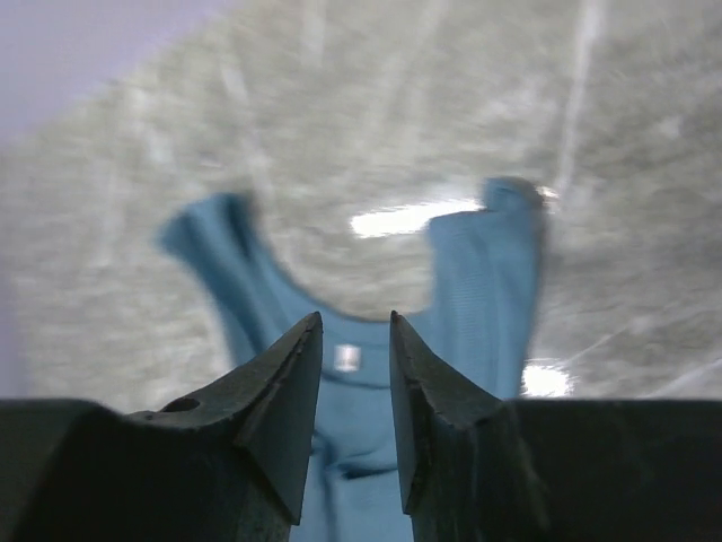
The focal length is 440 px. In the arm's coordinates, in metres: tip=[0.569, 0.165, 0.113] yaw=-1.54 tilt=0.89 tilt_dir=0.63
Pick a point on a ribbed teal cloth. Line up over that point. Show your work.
Ribbed teal cloth: pixel (475, 324)
Where the gripper would land: (467, 277)
Gap right in the picture ≈ 0.005 m
Gap up in the picture ≈ -0.024 m
Picture right, in the arm's axes = (cos(yaw), sin(yaw)) = (cos(-1.54), sin(-1.54)) = (0.031, -1.000)
Picture up, in the arm's axes = (-sin(yaw), cos(yaw)) = (1.000, 0.031)
Move = gap right × picture right + gap up × picture up = 0.005 × (0.031, -1.000) + (-0.024) × (1.000, 0.031) = (-0.024, -0.006) m
New position = tip + move = (0.569, 0.165) + (-0.024, -0.006) = (0.545, 0.159) m
Distance to move = √((-0.024)² + (-0.006)²) = 0.025 m
Lined up before moving (within 0.02 m)? 0.025 ≥ 0.02, so no
